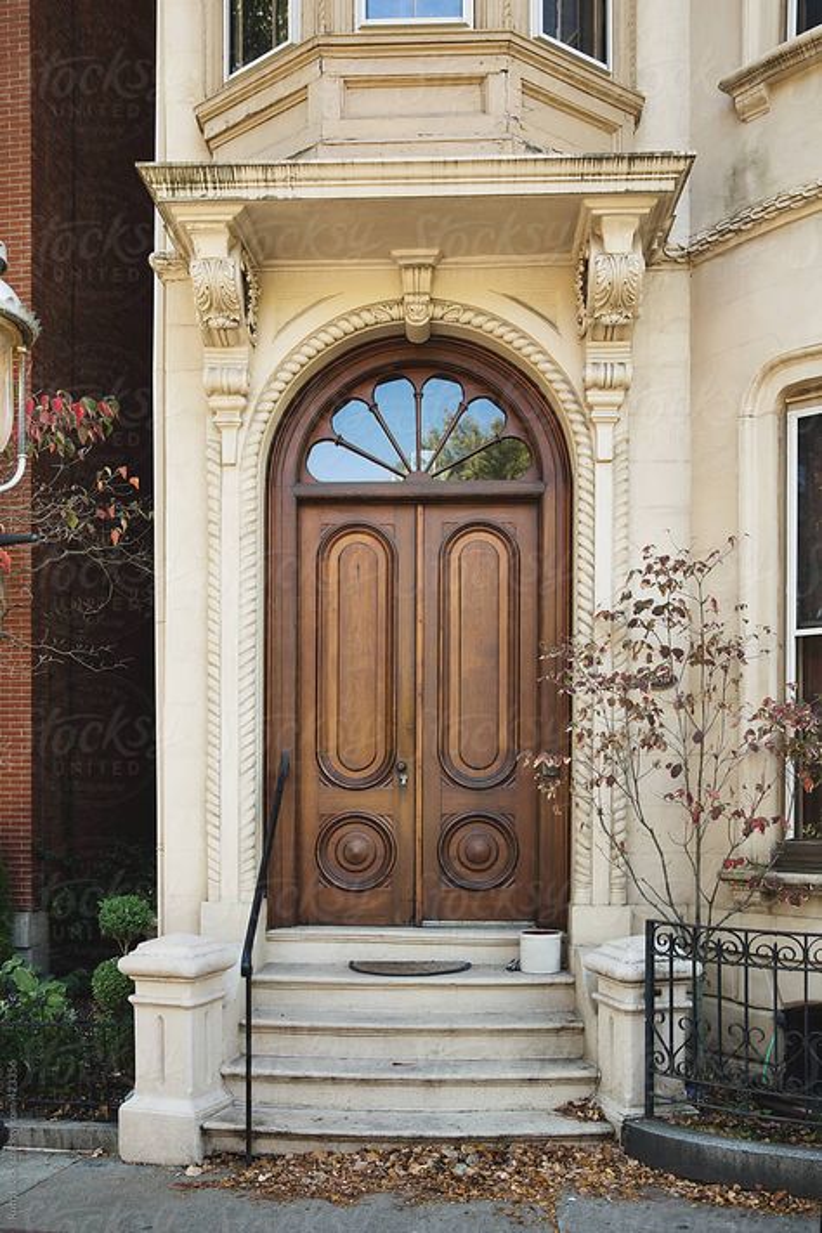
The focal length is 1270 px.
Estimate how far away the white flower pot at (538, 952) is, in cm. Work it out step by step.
Opposite edges: (540, 928), (540, 976)
Physical size ≈ 26.0 cm
Apparent size = 976 - 928 = 48 px
Distance = focal length × physical size / apparent size = 1270 × 26.0 / 48 = 687.9 cm
